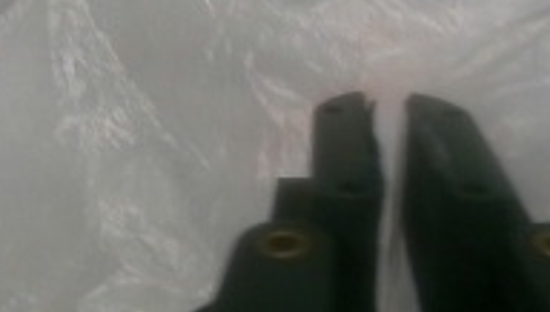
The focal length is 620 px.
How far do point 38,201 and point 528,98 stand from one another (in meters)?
0.105

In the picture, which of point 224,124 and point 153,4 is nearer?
point 224,124

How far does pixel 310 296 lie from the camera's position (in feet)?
0.220

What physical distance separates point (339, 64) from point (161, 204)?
0.173ft

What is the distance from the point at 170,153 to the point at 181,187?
0.034 ft

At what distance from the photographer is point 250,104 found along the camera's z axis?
5.64 inches

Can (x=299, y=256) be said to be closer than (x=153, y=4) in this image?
Yes

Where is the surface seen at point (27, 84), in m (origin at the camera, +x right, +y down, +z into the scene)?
(-0.060, -0.018, 0.157)

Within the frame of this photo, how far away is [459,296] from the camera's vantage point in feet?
0.258

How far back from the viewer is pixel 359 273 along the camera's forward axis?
81 mm

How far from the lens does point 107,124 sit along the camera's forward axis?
0.146 m

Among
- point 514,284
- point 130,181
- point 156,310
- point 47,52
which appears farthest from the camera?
point 47,52

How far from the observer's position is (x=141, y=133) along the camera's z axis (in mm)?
143

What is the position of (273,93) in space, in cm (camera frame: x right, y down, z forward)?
(0.0, -1.5, 14.5)

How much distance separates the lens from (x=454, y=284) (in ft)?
0.258

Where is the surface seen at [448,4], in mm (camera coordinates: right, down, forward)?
(43, -38, 151)

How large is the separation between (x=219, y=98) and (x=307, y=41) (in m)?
0.027

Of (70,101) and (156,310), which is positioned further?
(70,101)

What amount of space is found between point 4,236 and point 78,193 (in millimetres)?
16

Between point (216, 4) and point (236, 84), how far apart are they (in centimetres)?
2.8

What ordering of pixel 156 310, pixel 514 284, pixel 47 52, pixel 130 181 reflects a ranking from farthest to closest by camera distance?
pixel 47 52 > pixel 130 181 > pixel 156 310 > pixel 514 284

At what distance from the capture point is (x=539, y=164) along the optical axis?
0.392ft

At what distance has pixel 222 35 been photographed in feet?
0.518
